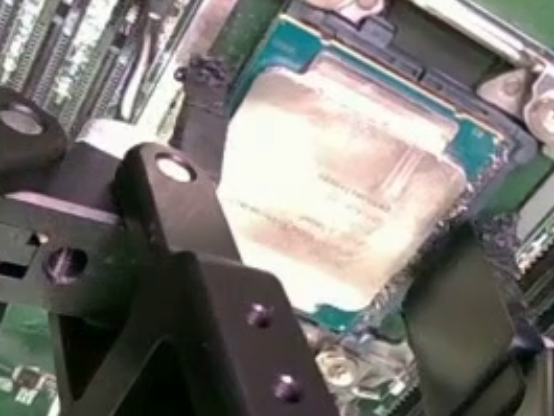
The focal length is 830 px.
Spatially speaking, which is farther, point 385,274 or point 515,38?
point 385,274

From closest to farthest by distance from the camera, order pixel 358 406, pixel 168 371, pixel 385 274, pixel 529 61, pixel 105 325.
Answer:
pixel 168 371
pixel 105 325
pixel 529 61
pixel 385 274
pixel 358 406

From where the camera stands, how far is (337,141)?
0.144 m

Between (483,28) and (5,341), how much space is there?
0.120 metres

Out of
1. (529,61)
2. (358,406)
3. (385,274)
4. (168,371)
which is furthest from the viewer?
(358,406)

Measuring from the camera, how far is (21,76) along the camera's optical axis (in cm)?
14.5

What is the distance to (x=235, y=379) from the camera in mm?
75

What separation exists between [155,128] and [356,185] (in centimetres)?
3.7

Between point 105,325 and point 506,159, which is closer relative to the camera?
point 105,325

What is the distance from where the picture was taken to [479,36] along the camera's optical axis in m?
0.134

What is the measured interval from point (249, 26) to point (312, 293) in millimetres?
53

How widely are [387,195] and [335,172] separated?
0.035ft

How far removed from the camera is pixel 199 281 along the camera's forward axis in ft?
0.281

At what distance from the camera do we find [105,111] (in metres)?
0.149

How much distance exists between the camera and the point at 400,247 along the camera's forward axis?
156 millimetres

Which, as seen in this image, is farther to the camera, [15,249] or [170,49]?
[170,49]

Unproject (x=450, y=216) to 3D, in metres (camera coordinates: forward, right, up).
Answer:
(0.154, 0.032, -0.002)

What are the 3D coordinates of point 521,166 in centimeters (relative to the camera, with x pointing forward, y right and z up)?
(15.3, 4.5, 0.8)

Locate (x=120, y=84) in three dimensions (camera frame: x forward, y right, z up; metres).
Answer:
(0.146, -0.027, 0.021)

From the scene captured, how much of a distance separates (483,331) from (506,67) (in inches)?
1.78

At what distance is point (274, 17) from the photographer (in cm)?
14.0

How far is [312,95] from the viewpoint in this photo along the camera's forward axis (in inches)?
5.53

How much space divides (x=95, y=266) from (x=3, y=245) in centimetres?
1.2
